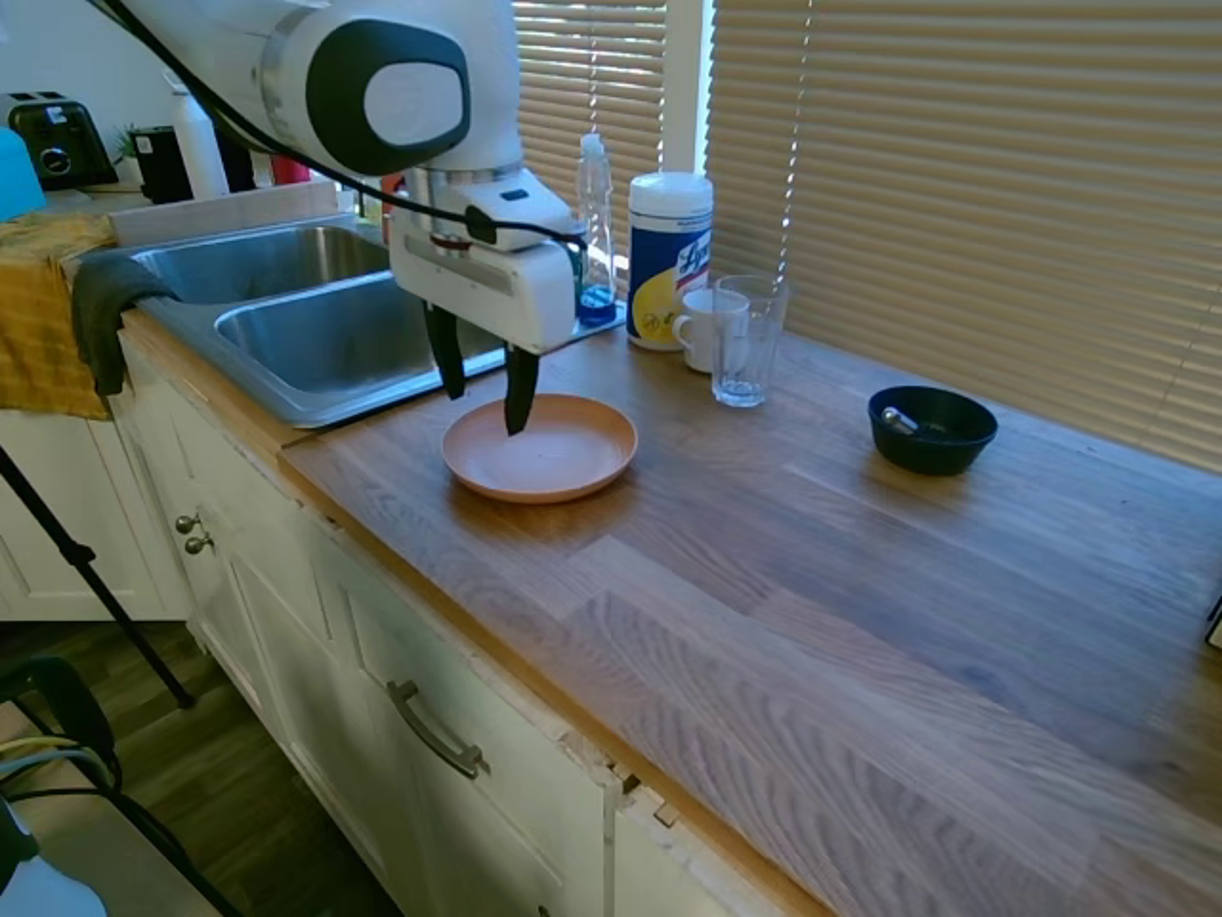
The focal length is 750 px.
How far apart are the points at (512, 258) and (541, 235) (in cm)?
2.5
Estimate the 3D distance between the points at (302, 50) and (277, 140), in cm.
7.1
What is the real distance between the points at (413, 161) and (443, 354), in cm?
22.6
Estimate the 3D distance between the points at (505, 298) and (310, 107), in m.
0.181
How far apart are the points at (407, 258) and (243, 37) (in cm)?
20.7
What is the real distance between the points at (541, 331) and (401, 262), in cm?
18.1
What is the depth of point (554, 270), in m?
0.532
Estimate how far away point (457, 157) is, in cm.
51.1
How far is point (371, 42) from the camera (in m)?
0.415
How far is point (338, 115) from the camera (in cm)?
42.2
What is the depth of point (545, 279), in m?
0.528
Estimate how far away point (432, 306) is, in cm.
64.9
